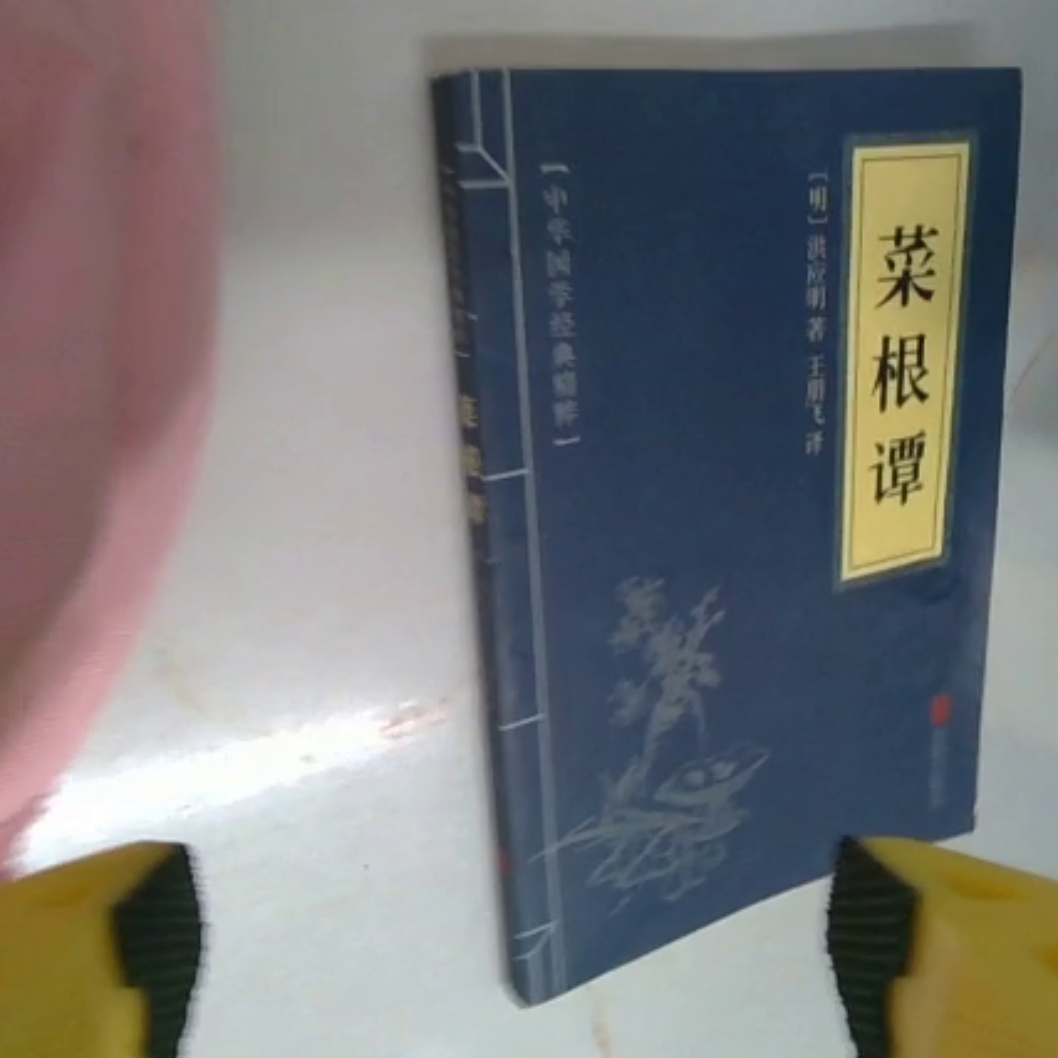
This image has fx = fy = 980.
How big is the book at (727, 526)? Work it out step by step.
Actual size ≈ 18.2 cm
Opposite edges: (727, 73), (727, 913)
Size in pixels = 913 − 73 = 840 px
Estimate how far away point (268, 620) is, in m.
0.167
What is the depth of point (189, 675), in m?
0.162
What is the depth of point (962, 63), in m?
0.220
